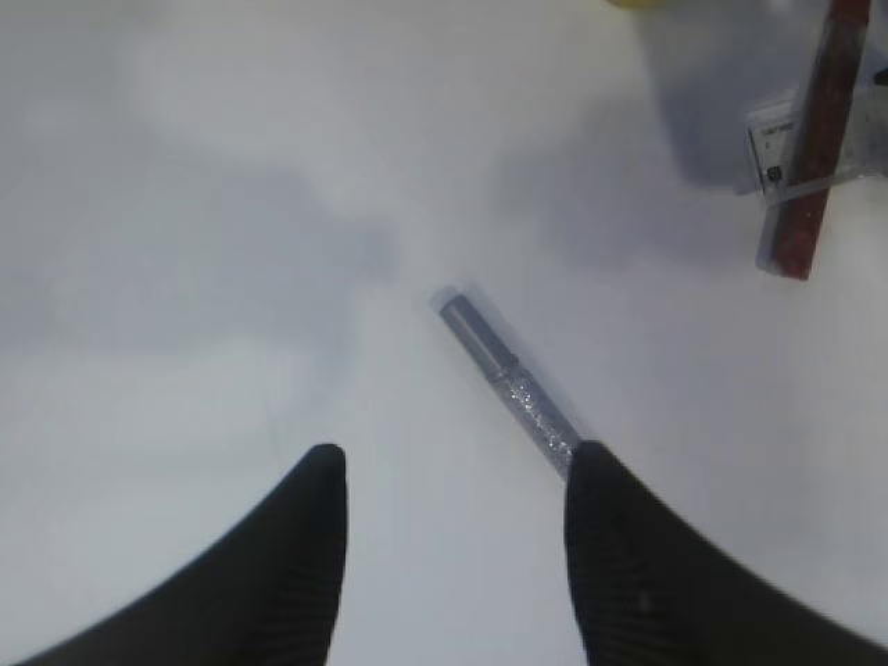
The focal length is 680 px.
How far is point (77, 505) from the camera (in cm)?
24.5
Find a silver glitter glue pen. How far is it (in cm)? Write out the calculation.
Location: (508, 383)
Endpoints: (497, 393), (527, 369)
Apparent size = sqrt((527 - 497)^2 + (393 - 369)^2) = 38 px
True size: about 1.4 cm
Distance = focal length * true size / apparent size = 680 * 1.4 / 38 = 25.1 cm
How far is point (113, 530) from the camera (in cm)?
24.7
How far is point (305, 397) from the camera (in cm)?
25.0
